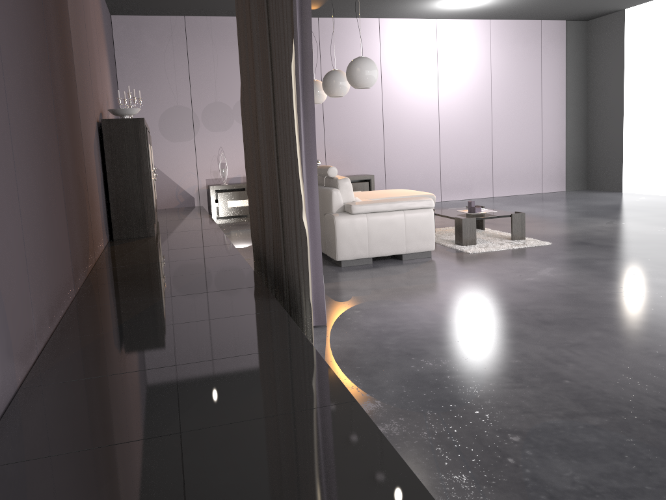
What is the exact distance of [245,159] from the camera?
449 cm

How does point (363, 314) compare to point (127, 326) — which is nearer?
point (127, 326)

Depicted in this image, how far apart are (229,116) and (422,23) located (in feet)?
11.5

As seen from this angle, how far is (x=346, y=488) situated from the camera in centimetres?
125

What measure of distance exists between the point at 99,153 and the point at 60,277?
8.30 ft

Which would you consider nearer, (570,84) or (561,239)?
(561,239)

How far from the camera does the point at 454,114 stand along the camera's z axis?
969 cm

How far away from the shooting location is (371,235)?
4.96m

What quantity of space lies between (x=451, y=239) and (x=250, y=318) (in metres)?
3.81

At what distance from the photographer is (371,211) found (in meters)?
4.94

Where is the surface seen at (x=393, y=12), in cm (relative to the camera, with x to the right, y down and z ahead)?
(92, -318, 879)

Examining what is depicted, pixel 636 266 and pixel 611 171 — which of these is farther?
pixel 611 171

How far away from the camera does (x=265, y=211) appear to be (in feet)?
12.6

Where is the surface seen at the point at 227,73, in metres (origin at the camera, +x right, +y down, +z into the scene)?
(-1.56, -2.19, 8.57)

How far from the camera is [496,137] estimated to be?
996 centimetres

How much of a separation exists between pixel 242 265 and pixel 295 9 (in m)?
1.61

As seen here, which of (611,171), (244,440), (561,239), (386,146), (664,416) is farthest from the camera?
(611,171)

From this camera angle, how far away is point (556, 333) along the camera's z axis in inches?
120

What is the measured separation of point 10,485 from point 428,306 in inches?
106

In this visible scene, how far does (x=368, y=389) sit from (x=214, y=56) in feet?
23.2

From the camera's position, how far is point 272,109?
10.9 feet

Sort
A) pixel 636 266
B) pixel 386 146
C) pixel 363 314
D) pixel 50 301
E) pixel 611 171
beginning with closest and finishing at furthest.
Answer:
1. pixel 50 301
2. pixel 363 314
3. pixel 636 266
4. pixel 386 146
5. pixel 611 171

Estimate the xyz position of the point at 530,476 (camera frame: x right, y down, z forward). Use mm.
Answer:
(607, 783, 1773)
